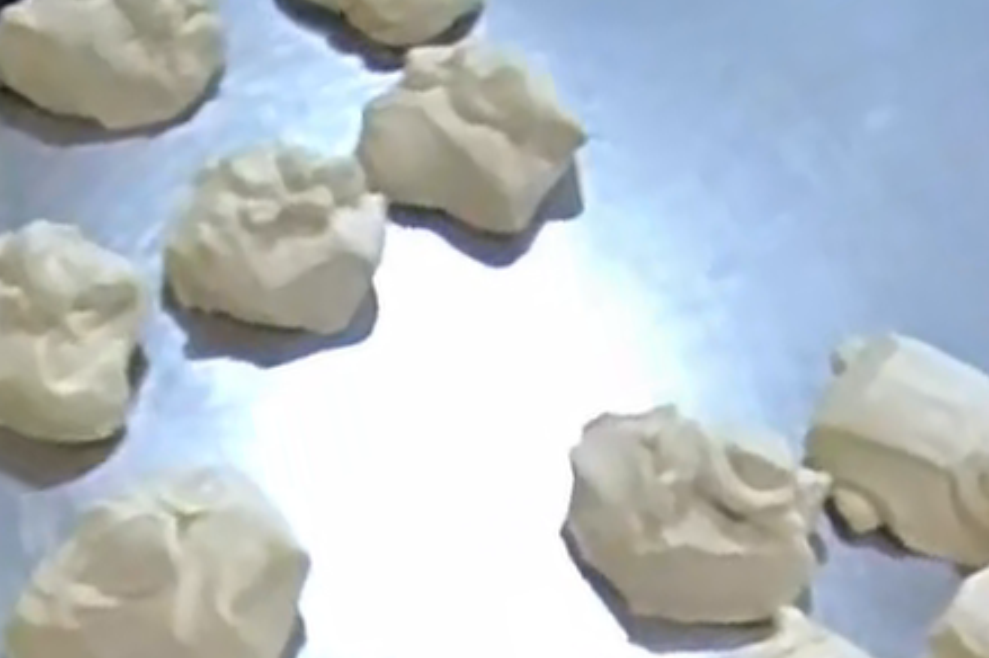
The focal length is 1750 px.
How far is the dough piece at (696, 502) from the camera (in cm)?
72.4
